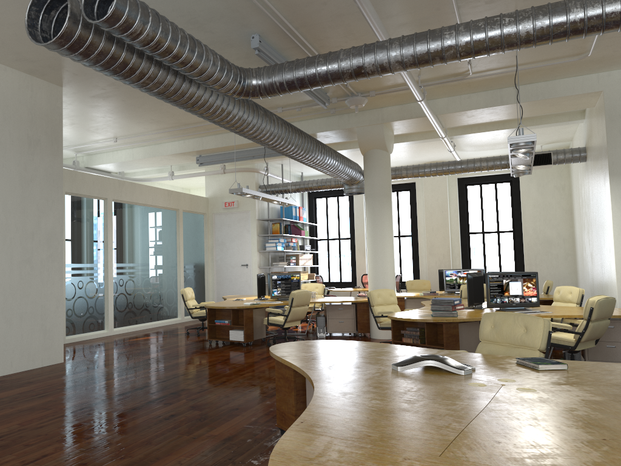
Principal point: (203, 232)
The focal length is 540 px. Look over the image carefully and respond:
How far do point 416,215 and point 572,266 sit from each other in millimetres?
4204

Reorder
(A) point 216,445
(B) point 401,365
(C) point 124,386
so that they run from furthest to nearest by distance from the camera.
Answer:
(C) point 124,386 > (A) point 216,445 > (B) point 401,365

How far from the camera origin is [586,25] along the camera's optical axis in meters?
4.52

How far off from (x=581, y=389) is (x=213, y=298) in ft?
42.2

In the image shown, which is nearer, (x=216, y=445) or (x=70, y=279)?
(x=216, y=445)

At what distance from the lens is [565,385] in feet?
10.1

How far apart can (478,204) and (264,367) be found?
18.2m

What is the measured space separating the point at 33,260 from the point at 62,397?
261cm

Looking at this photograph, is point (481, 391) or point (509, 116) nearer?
point (481, 391)

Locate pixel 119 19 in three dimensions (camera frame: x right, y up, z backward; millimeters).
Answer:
(-655, 1677, -4231)

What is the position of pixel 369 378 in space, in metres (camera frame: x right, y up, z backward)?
(1.04, -0.91, -3.37)

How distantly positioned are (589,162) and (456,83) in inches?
155

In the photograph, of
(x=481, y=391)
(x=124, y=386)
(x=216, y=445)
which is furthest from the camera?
(x=124, y=386)

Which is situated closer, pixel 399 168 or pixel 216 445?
pixel 216 445

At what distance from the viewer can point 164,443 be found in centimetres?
447

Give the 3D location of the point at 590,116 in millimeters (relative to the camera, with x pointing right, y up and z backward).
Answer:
(7289, 2197, -10121)

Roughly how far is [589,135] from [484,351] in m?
8.07

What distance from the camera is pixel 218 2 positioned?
6068mm

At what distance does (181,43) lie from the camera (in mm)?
4908

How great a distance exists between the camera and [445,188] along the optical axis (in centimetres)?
1584

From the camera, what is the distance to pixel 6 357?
299 inches

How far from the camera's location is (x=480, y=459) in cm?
197

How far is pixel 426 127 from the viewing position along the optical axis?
10698 mm
